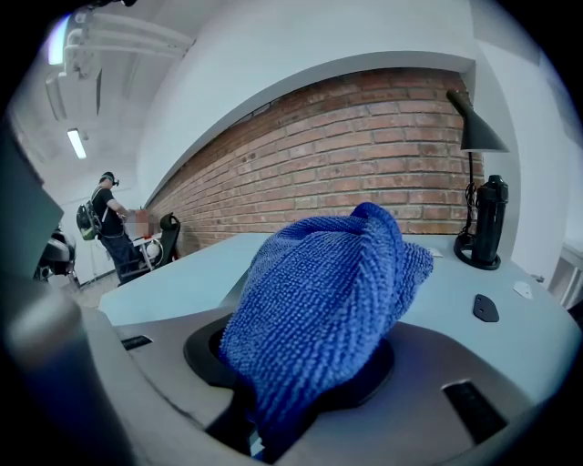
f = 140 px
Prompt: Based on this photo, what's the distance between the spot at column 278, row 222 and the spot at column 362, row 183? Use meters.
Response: 0.446

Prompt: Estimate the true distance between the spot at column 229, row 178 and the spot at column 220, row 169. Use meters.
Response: 0.114

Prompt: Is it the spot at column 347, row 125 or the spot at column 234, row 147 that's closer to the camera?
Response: spot at column 347, row 125

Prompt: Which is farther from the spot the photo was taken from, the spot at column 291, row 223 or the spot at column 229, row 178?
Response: spot at column 229, row 178

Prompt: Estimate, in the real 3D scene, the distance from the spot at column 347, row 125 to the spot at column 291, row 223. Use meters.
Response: 0.509

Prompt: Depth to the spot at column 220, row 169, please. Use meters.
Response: 0.845

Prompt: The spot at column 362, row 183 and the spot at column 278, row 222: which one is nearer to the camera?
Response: spot at column 362, row 183

